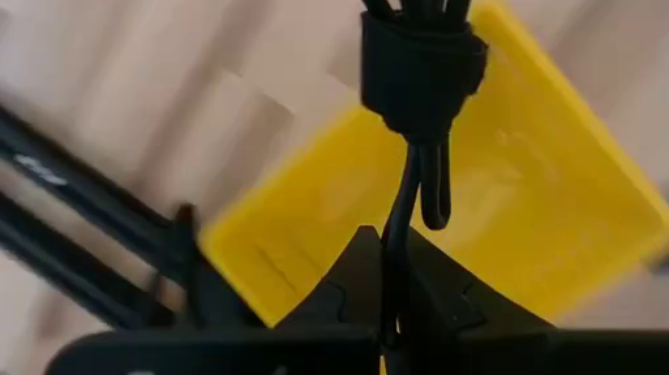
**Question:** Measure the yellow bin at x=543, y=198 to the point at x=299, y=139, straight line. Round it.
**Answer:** Approximately 13 centimetres.

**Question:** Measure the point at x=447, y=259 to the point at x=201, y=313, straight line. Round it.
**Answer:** Approximately 19 centimetres.

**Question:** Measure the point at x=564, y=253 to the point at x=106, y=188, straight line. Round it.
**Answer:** Approximately 25 centimetres.

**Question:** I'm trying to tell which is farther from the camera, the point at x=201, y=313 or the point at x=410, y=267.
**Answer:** The point at x=201, y=313.

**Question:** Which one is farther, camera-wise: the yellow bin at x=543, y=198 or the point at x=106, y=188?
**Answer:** The point at x=106, y=188.

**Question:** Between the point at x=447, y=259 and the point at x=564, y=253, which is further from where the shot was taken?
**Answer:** The point at x=564, y=253.

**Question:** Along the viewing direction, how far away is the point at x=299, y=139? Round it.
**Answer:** Approximately 24 centimetres.

